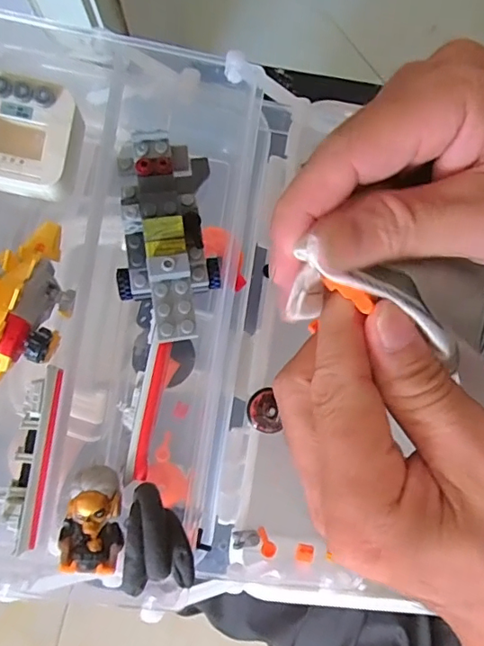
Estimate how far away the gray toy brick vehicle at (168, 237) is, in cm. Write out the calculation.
Endpoints: (166, 137), (166, 341)
Actual size: about 8.5 cm
Size in the image = 341 - 137 = 204 px
Focal length: about 510 px
Distance from the camera = focal length * actual size / size in the image = 510 * 8.5 / 204 = 21.2 cm
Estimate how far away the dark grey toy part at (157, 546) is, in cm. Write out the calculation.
Endpoints: (145, 482), (135, 596)
Actual size: about 4.5 cm
Size in the image = sqrt((145 - 135)^2 + (596 - 482)^2) = 114 px
Distance from the camera = focal length * actual size / size in the image = 510 * 4.5 / 114 = 20.1 cm
